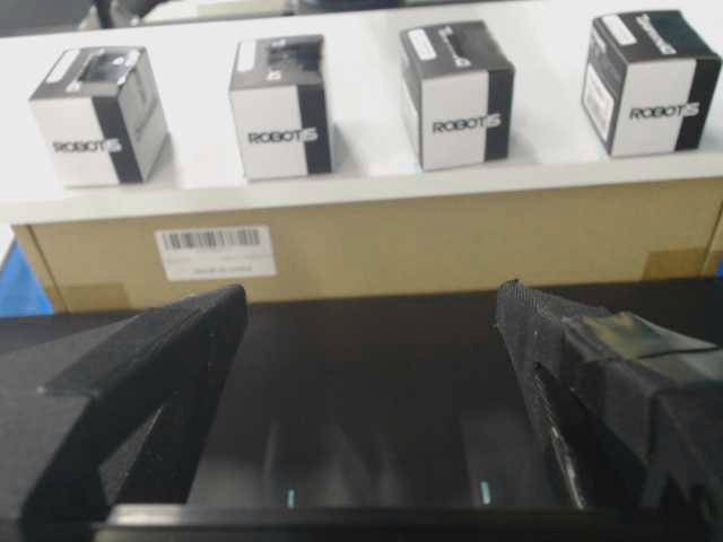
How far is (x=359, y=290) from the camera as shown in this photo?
0.472 m

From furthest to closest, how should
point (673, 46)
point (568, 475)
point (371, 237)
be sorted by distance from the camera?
point (371, 237) → point (673, 46) → point (568, 475)

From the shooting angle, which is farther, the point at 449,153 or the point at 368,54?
the point at 368,54

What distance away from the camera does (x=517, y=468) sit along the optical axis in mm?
375

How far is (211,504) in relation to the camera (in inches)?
14.53

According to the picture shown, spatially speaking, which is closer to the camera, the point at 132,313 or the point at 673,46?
the point at 673,46

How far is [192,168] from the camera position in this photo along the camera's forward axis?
408 mm

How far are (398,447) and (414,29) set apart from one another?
0.223m

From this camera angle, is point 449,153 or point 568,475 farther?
point 449,153

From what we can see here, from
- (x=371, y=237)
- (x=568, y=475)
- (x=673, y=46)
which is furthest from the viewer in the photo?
(x=371, y=237)

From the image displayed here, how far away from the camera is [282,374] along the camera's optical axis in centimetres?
43.0

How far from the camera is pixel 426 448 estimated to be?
387mm

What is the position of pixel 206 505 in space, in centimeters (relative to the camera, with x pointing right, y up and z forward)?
(-7.6, -11.3, 36.9)

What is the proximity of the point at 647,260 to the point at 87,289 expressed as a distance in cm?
35.5

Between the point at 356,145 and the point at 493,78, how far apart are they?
0.090 m

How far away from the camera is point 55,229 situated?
0.435m

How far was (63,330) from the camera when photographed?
0.471m

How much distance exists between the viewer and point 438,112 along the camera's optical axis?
1.204ft

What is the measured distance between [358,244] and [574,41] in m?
0.205

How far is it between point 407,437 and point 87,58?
266 millimetres

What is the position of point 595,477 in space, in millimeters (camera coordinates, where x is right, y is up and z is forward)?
(42, -34, 128)

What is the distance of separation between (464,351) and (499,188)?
101 millimetres

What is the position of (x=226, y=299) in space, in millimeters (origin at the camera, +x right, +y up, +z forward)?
(-26, -4, 148)
